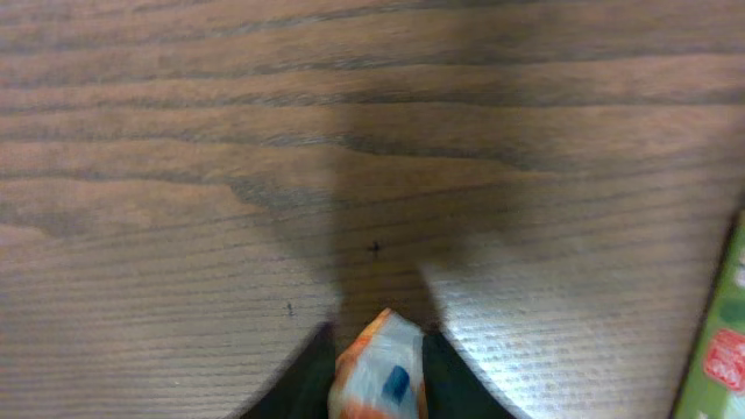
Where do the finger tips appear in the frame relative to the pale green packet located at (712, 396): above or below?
above
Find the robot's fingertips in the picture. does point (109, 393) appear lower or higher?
lower
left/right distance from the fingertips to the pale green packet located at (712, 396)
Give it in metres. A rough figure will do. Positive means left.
-0.10
